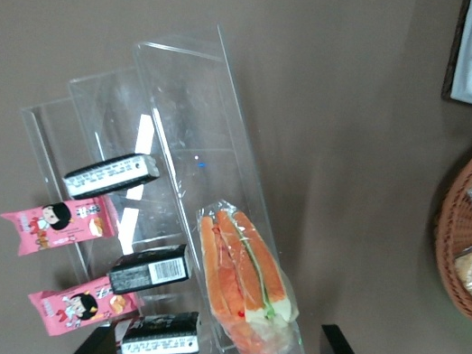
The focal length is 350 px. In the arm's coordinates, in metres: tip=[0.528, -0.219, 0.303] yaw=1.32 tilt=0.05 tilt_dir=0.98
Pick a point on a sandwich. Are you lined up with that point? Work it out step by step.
Sandwich: at (244, 286)
Spot straight below the gripper: (224, 262)
Offset right in the image ≈ 0.014 m
Offset up in the image ≈ -0.011 m
Image right, in the arm's axes = (cos(yaw), sin(yaw)) = (cos(1.32), sin(1.32)) = (0.248, 0.969)
Image up, in the arm's axes = (-sin(yaw), cos(yaw)) = (-0.969, 0.248)
Move = offset right × image right + offset up × image up = 0.014 × (0.248, 0.969) + (-0.011) × (-0.969, 0.248) = (0.014, 0.011) m
Target = tip + move = (0.528, -0.219) + (0.014, 0.011) = (0.542, -0.208) m
Length of the move = √(0.014² + 0.011²) = 0.018 m
Lined up (within 0.02 m)? 0.018 < 0.02, so yes
